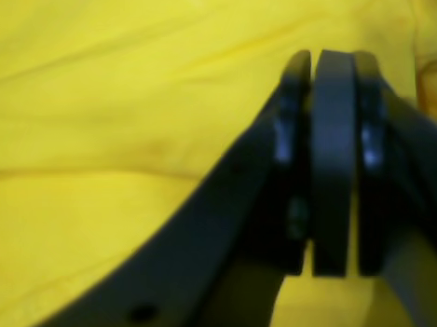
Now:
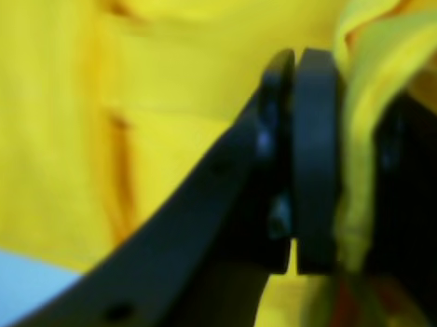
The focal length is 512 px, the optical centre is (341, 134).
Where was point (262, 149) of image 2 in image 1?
on the gripper
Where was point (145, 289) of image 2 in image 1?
on the gripper
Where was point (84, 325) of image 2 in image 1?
on the gripper
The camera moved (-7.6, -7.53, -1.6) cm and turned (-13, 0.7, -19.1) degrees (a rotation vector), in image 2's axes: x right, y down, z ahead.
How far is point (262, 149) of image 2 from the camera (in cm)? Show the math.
Same point in image 1: it moves with the camera, so can't triangulate
Estimated depth ≈ 8.8 cm
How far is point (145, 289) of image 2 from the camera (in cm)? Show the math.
Same point in image 1: it moves with the camera, so can't triangulate
Estimated depth ≈ 6.0 cm
